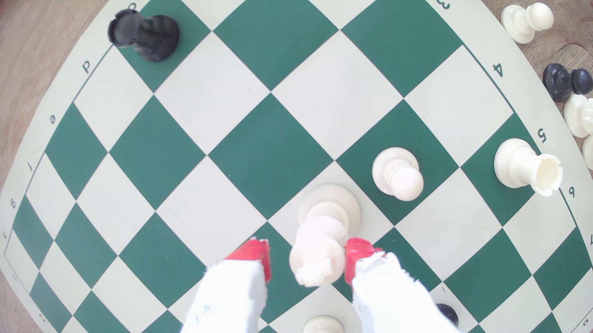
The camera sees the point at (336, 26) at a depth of 6in.
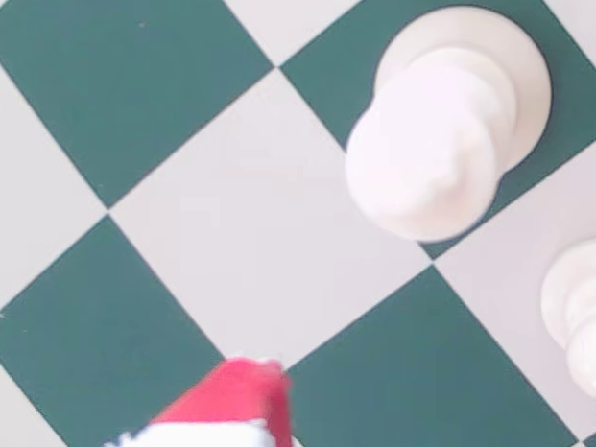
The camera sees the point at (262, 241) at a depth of 7in.
